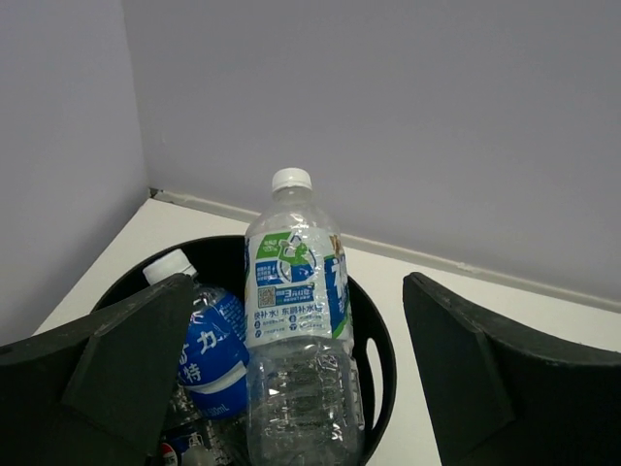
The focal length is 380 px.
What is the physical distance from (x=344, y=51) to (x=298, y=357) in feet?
1.493

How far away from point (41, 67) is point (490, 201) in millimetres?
653

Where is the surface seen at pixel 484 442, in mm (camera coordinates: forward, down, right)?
(84, 45, 38)

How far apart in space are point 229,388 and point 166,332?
0.448ft

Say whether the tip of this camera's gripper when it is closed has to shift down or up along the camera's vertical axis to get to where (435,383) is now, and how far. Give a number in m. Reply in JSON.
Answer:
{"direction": "down", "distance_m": 0.029}

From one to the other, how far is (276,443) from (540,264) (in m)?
0.667

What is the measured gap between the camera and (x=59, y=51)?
0.445m

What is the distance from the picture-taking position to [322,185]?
2.200 feet

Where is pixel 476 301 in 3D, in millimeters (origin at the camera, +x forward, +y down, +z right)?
(653, 109, 283)

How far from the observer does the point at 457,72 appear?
0.516 metres

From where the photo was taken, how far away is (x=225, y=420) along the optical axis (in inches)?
10.49

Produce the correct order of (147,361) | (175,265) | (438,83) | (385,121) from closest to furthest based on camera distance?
(147,361), (175,265), (438,83), (385,121)

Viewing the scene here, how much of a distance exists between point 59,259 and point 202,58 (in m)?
0.358

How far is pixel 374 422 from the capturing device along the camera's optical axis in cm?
24.9

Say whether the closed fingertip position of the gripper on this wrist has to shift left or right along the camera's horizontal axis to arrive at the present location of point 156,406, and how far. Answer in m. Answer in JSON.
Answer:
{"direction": "left", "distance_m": 0.043}

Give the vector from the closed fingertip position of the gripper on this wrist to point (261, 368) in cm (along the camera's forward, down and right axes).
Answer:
(6.6, 5.8, -2.4)

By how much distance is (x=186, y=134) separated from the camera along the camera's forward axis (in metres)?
0.652

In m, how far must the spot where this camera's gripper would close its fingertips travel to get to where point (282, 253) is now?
0.086

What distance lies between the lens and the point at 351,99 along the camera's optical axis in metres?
0.565

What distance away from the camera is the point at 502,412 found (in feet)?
0.249

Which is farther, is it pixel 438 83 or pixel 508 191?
pixel 508 191

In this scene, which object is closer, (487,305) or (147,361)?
(147,361)

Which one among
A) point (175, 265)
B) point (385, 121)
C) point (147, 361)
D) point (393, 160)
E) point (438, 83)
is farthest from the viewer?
point (393, 160)

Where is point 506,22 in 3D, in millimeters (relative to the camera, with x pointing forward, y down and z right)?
(470, -270, 243)

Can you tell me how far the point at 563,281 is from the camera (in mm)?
713

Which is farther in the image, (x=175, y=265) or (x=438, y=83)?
(x=438, y=83)

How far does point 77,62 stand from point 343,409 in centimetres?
52.3
